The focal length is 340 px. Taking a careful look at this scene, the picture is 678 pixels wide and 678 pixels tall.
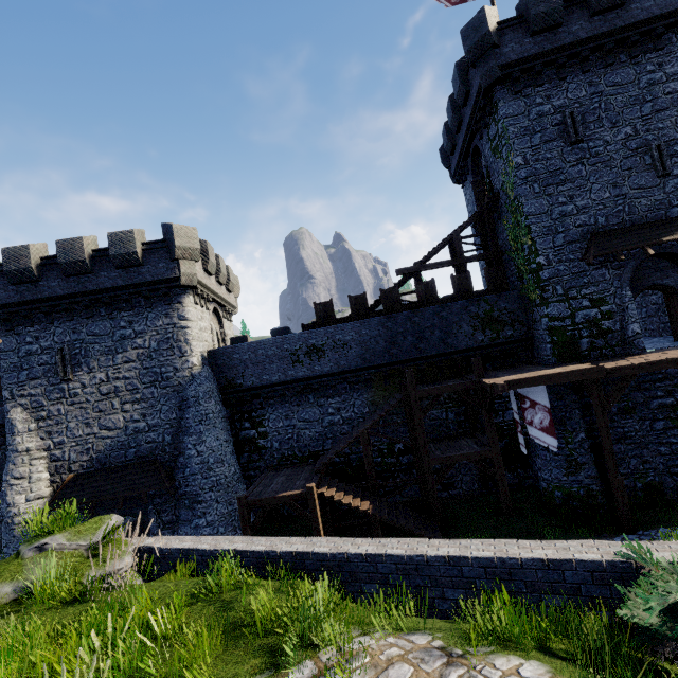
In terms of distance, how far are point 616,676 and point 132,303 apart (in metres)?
20.8

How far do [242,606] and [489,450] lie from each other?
1253cm

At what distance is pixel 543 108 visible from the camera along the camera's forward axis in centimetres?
1611

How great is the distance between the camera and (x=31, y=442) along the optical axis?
1700 cm

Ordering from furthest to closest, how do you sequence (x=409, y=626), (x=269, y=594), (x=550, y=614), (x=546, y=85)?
(x=546, y=85) > (x=269, y=594) > (x=409, y=626) > (x=550, y=614)

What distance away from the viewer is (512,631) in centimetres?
433

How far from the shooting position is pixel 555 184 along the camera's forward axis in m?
15.9

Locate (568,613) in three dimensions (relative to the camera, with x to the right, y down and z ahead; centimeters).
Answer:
(302, 361, 446)

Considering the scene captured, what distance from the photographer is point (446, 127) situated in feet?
77.6

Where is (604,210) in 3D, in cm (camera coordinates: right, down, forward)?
(1215, -589, 1552)

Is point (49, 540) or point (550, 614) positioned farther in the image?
point (49, 540)

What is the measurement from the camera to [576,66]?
15.9 m

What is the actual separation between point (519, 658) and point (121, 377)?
1935cm

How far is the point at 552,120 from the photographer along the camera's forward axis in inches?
631

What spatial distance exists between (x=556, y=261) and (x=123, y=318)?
21819mm

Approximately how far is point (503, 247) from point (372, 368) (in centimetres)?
1036

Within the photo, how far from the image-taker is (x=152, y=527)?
17.1 meters

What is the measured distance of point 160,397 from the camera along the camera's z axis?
58.3 ft

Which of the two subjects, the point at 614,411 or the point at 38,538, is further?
the point at 614,411

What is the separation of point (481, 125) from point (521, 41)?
12.7ft

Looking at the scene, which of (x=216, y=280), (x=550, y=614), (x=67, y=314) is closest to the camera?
(x=550, y=614)

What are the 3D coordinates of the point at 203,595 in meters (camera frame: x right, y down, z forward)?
(-2.35, 4.47, 5.90)

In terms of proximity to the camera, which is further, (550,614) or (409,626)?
(409,626)
